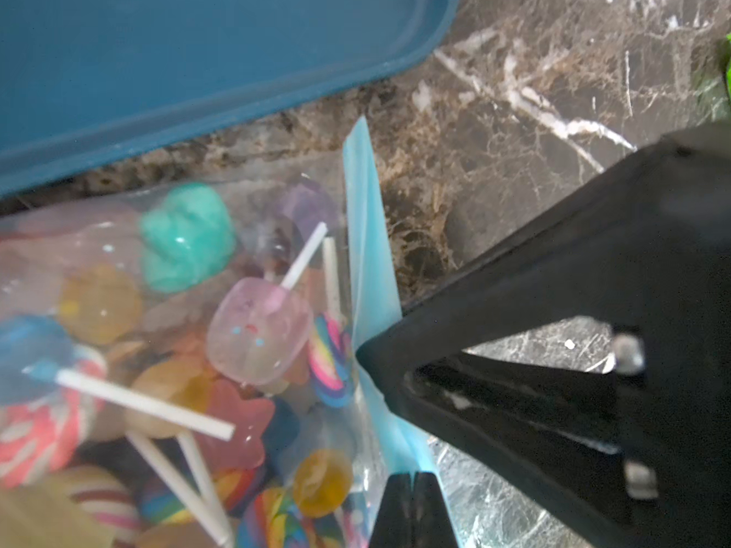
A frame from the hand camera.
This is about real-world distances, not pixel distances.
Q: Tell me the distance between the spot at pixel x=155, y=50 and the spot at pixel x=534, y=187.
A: approx. 12.7 cm
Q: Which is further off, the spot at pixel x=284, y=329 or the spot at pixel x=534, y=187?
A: the spot at pixel x=534, y=187
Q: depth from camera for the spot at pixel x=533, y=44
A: approx. 14.0 cm
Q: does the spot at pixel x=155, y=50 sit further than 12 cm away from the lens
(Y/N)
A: N
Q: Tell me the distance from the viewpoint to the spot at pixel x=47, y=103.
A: approx. 8.8 cm
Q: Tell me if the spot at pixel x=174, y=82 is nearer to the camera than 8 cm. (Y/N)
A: N
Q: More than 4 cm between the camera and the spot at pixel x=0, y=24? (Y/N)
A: Y
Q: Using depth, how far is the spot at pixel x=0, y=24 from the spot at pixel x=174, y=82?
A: approx. 3.0 cm
